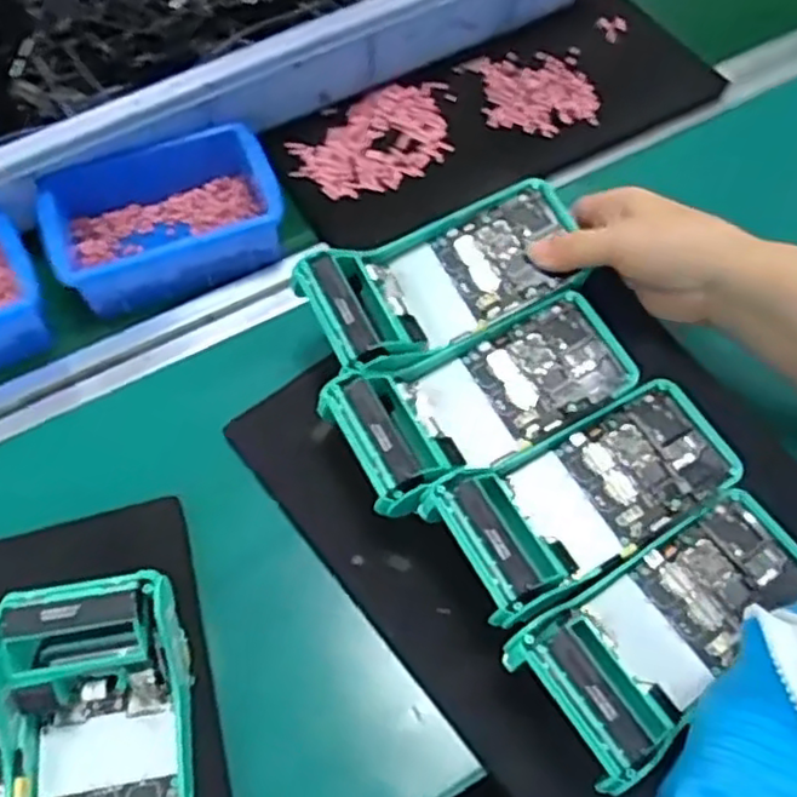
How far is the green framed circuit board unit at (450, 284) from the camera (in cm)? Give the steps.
Edge pixels: (314, 315), (574, 225)
Real size ≈ 16.3 cm
Size in the image = √((574 − 314)² + (315 − 225)²) = 275 px
Focal length ≈ 820 px
Depth = focal length × real size ÷ size in the image = 820 × 16.3 ÷ 275 = 48.6 cm
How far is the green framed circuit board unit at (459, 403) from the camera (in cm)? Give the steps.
Edge pixels: (355, 457), (604, 323)
Real size ≈ 16.1 cm
Size in the image = √((604 − 355)² + (457 − 323)²) = 283 px
Depth = focal length × real size ÷ size in the image = 820 × 16.1 ÷ 283 = 46.7 cm
